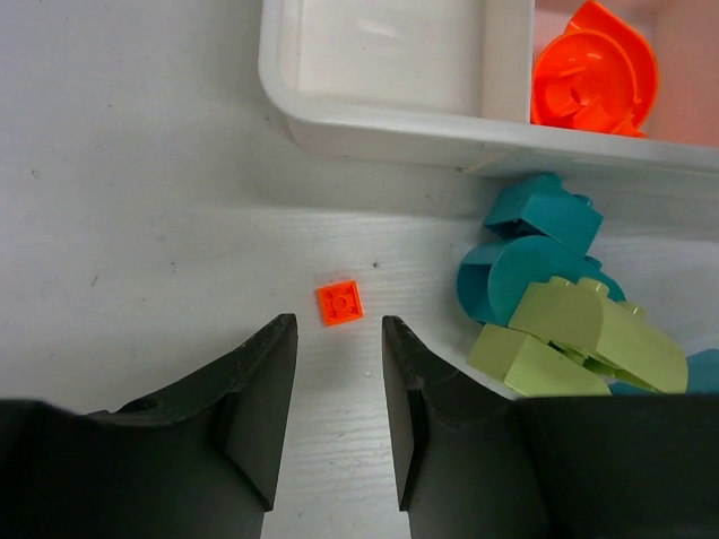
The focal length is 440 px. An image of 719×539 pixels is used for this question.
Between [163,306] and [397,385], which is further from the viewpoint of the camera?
[163,306]

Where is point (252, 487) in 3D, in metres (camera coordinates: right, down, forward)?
(-0.021, 0.044, 0.087)

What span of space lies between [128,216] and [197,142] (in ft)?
0.128

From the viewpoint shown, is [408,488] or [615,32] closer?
[408,488]

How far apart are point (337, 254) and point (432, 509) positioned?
0.124m

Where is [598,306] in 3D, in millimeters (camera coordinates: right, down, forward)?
(68, 11, 124)

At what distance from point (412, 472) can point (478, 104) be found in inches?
6.31

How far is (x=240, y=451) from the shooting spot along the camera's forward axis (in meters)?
0.078

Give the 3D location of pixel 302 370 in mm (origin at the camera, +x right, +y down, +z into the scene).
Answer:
(-23, 41, 181)

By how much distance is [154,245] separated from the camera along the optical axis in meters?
0.171

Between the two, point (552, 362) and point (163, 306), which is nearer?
point (552, 362)

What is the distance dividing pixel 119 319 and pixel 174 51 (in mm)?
106

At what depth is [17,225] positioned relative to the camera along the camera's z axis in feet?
0.535

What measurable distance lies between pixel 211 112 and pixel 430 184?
0.094 m

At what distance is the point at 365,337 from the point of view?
7.29 inches

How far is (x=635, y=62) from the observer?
0.568ft

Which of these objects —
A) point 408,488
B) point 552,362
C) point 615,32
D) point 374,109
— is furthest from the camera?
point 615,32

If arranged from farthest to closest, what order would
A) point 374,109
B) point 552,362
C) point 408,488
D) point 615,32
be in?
point 615,32 > point 552,362 > point 374,109 > point 408,488

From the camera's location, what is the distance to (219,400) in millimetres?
77

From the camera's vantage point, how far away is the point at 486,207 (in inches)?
7.68

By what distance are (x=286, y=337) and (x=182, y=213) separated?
0.078 m

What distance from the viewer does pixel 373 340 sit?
186 millimetres

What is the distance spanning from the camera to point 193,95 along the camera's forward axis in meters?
0.174
